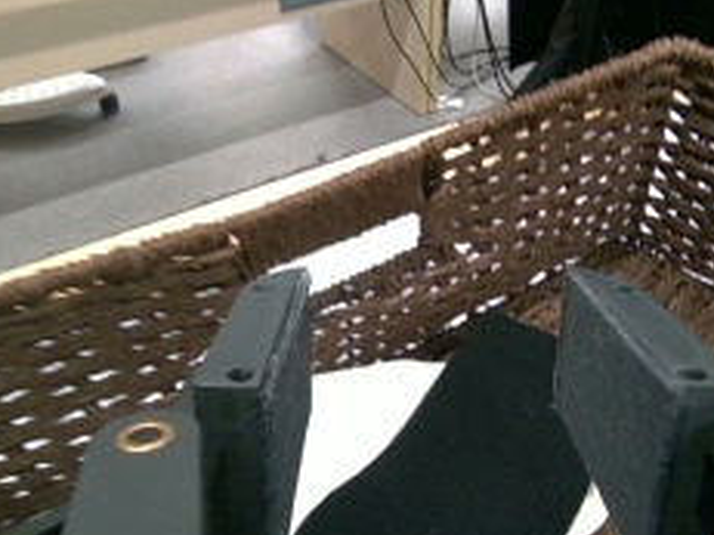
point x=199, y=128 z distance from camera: 5.7 feet.
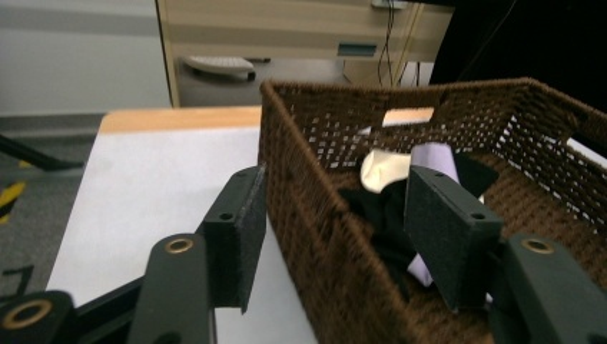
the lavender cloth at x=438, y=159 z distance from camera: 1.0 feet.
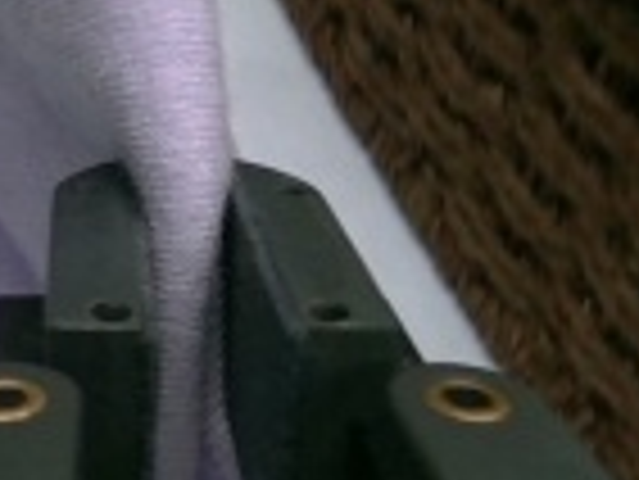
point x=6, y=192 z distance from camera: 0.4 feet.
